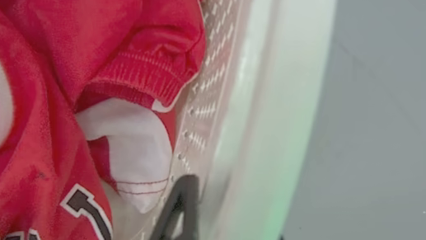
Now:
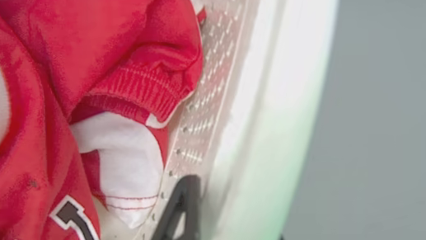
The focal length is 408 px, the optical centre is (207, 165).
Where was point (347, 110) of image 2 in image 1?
[424, 1]
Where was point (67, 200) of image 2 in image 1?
moved
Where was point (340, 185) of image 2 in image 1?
[424, 140]
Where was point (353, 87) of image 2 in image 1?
out of view
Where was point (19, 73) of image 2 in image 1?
moved
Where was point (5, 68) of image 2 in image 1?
moved
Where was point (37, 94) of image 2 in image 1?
moved
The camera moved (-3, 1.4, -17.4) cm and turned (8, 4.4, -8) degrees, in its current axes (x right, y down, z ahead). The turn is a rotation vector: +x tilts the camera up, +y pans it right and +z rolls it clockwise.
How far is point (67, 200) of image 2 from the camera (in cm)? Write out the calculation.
Match in image 1: it moved, so can't triangulate
Depth ≈ 19.8 cm
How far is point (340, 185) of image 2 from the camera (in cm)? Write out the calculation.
Match in image 1: (424, 140)
Lens distortion: small
Without the rotation = (424, 140) rotated by (-8, -4.4, 8) degrees = (384, 224)
Shift in x = 384 - 340 = 44 px
Pixels from centre = 384 - 207 = 177 px
Depth = (focal length × move right - pixels from centre × move ahead) / shift = (408 × (-3) - 177 × (-17.4)) / 44 = (-1224 - (-3079.8)) / 44 = 1855.8 / 44 = 42.2 cm
